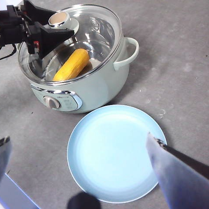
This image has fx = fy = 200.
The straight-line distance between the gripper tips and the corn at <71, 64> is 13.8 in.
